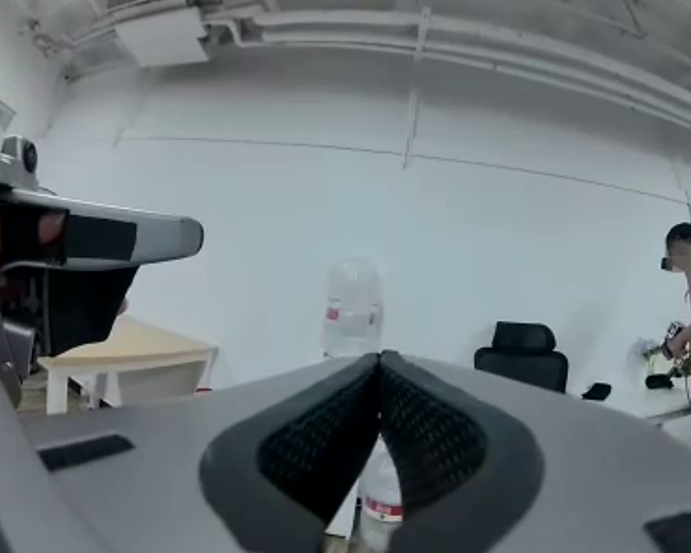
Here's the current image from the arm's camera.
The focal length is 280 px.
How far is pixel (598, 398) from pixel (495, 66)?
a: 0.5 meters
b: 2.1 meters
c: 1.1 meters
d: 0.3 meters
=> b
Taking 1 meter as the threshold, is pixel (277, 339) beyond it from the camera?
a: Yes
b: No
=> a
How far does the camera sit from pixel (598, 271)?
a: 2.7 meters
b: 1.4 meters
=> b
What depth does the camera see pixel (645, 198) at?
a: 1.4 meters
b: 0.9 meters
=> a
